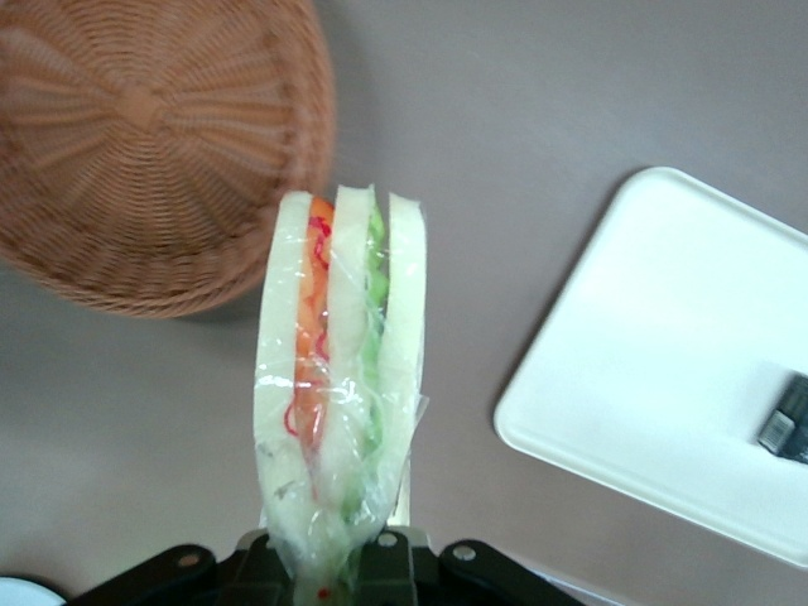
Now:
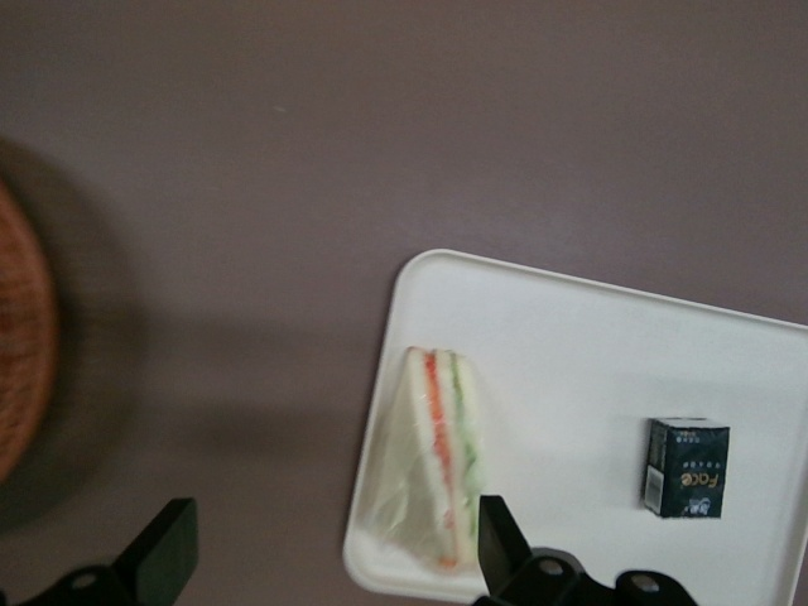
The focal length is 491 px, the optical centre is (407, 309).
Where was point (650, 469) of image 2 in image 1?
[778, 414]
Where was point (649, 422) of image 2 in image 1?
[792, 375]
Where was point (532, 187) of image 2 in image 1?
[782, 126]
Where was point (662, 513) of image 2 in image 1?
[778, 452]
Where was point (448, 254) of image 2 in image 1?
[677, 175]
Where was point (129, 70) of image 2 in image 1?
out of view
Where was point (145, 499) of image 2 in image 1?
hidden
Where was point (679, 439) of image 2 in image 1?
out of view
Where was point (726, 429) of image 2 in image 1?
out of view
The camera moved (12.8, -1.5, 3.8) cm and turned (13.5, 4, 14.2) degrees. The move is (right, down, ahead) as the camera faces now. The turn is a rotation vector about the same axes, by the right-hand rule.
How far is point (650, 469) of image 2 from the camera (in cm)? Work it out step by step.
Same point in image 1: (778, 414)
Lens distortion: small
Without the rotation = (778, 414) rotated by (-13.5, -4, -14.2) degrees = (774, 439)
Disparity in x = 774 - 650 = 124 px
Pixels from centre = 774 - 407 = 367 px
Depth = (focal length · move right - pixels from centre · move ahead) / disparity = (491 · 12.8 - 367 · 3.8) / 124 = (6284.8 - 1394.6) / 124 = 4890.2 / 124 = 39.4 cm
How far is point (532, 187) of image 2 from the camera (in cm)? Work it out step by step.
Same point in image 1: (782, 126)
Lens distortion: small
Without the rotation = (782, 126) rotated by (-13.5, -4, -14.2) degrees = (671, 182)
Disparity in x = 671 - 532 = 139 px
Pixels from centre = 671 - 407 = 264 px
Depth = (focal length · move right - pixels from centre · move ahead) / disparity = (491 · 12.8 - 264 · 3.8) / 139 = (6284.8 - 1003.2) / 139 = 5281.6 / 139 = 38.0 cm
